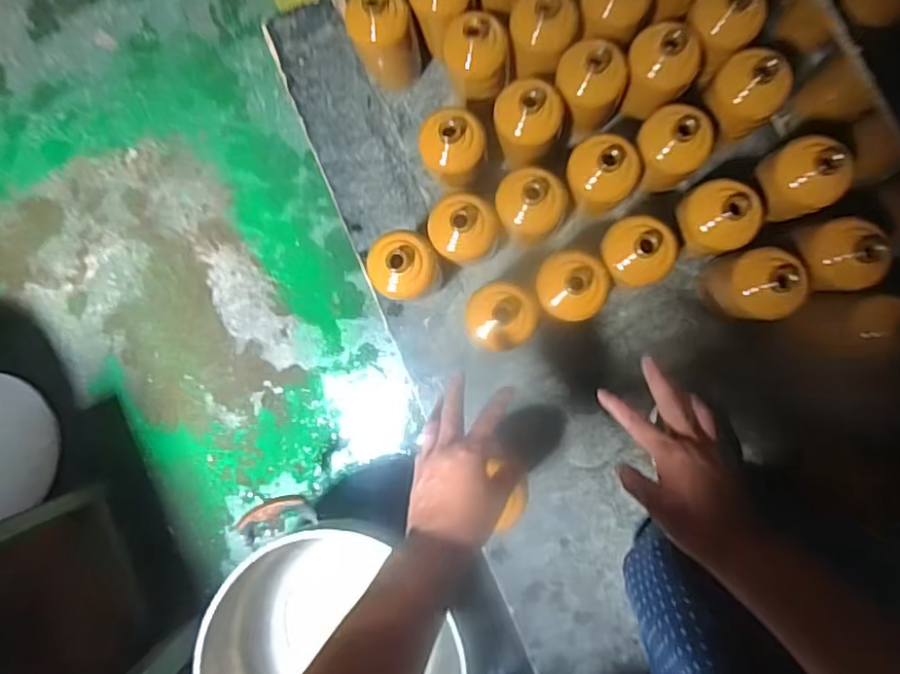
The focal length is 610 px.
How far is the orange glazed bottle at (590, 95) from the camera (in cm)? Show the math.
Endpoints: (587, 38), (586, 135)
True size ≈ 12.4 cm
Size in pixels = √((587 - 586)² + (135 - 38)²) = 97 px
Distance = focal length × true size / size in pixels = 610 × 12.4 / 97 = 78.0 cm
